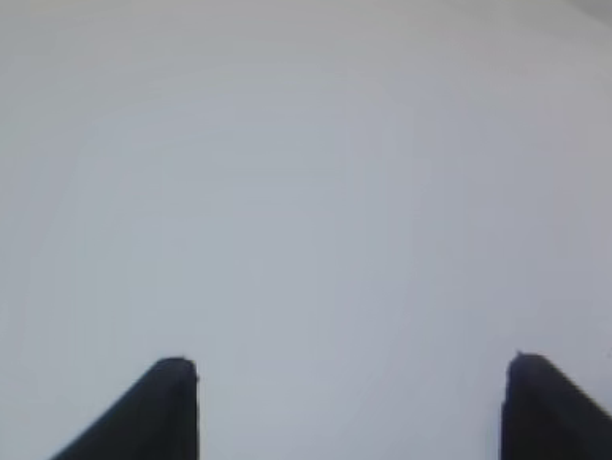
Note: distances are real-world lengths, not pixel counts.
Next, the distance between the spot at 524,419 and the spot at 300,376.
24.0 cm
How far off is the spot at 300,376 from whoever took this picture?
34.0 cm
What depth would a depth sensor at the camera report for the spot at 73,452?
9.1 cm
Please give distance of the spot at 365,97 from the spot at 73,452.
35.0 cm
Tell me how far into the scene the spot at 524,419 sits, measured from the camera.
10.6 cm
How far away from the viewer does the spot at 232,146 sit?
40.8 cm
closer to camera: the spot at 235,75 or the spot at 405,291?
the spot at 405,291
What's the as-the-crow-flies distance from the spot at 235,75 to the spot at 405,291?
16.1 cm
